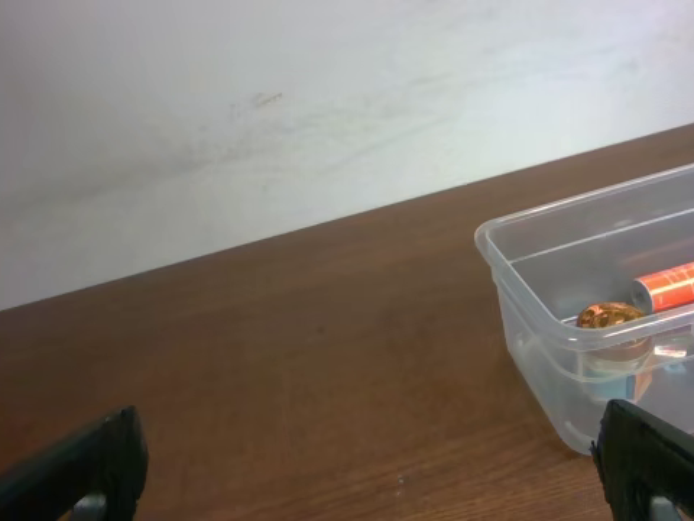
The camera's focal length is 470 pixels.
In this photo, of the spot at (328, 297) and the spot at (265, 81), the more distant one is the spot at (265, 81).
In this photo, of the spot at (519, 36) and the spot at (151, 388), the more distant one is the spot at (519, 36).
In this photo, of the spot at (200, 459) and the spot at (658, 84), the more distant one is the spot at (658, 84).
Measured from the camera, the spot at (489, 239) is 29cm away.
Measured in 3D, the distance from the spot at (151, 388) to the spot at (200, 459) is 11cm.
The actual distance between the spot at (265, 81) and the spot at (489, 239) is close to 37cm.
